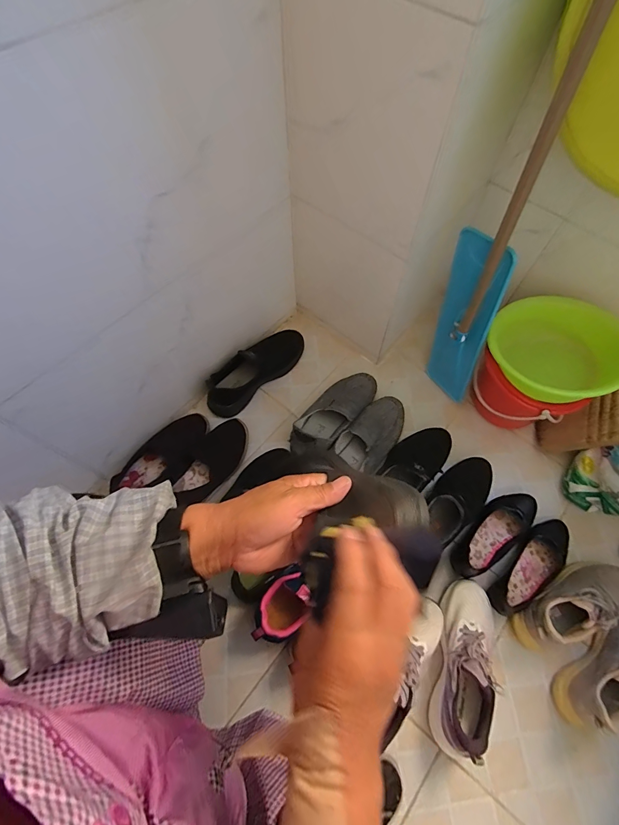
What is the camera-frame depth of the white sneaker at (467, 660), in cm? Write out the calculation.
Opposite edges: (476, 582), (455, 758)
Physical size parallel to the image plane: about 30.3 cm
Size in the image = sqrt((476 - 455)^2 + (758 - 582)^2) = 177 px
Focal length: about 370 px
Depth = focal length * physical size / size in the image = 370 * 30.3 / 177 = 63.3 cm
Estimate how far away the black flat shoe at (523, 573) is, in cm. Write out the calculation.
Opposite edges: (564, 523), (499, 613)
Physical size parallel to the image plane: about 21.3 cm
Size in the image = sqrt((564 - 499)^2 + (613 - 523)^2) = 111 px
Depth = focal length * physical size / size in the image = 370 * 21.3 / 111 = 71.0 cm
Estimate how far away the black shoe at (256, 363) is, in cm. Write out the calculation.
Opposite edges: (208, 409), (300, 333)
Physical size parallel to the image plane: about 27.6 cm
Size in the image = sqrt((300 - 208)^2 + (409 - 333)^2) = 119 px
Depth = focal length * physical size / size in the image = 370 * 27.6 / 119 = 85.8 cm
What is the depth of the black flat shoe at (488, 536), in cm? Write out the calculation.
Opposite edges: (527, 494), (459, 576)
Physical size parallel to the image plane: about 21.6 cm
Size in the image = sqrt((527 - 459)^2 + (576 - 494)^2) = 107 px
Depth = focal length * physical size / size in the image = 370 * 21.6 / 107 = 74.7 cm
